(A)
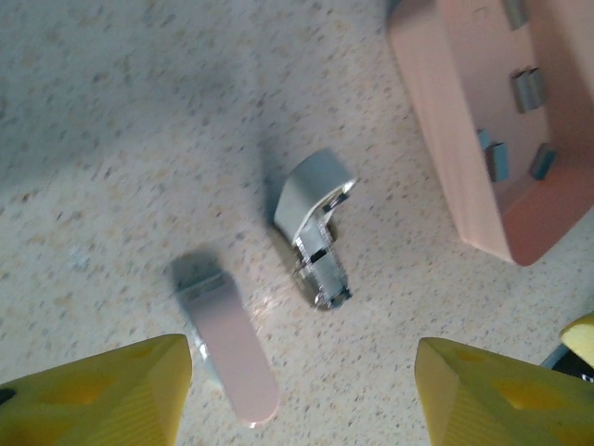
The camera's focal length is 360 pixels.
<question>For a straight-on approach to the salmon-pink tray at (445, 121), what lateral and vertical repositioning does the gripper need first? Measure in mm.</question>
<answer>right by 78 and up by 33</answer>
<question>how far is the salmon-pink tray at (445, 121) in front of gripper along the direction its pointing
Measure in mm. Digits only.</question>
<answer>135</answer>
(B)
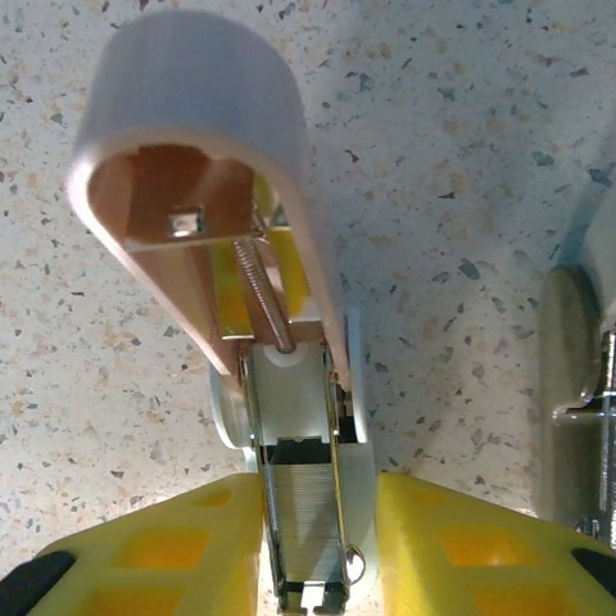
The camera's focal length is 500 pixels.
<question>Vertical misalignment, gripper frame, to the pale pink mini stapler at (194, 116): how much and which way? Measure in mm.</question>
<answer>up by 69</answer>
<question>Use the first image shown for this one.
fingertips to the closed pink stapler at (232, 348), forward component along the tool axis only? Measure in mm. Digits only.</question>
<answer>46</answer>
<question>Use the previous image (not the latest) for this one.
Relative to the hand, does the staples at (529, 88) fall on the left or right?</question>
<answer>right</answer>
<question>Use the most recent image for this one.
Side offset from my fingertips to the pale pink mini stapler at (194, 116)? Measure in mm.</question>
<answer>left by 11</answer>
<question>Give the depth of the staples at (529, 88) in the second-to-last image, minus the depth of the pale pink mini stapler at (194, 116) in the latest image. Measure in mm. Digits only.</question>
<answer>213</answer>
